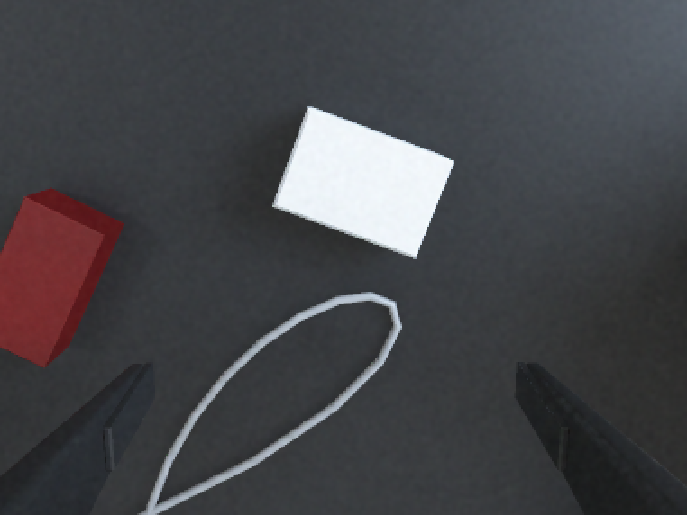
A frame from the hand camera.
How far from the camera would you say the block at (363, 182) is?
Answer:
0.186 meters.
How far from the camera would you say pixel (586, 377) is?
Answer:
0.229 meters.
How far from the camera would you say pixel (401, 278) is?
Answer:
0.219 meters.
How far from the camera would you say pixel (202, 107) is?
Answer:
0.202 meters.
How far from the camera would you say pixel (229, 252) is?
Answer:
0.216 meters.
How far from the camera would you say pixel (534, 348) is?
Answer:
0.226 meters.
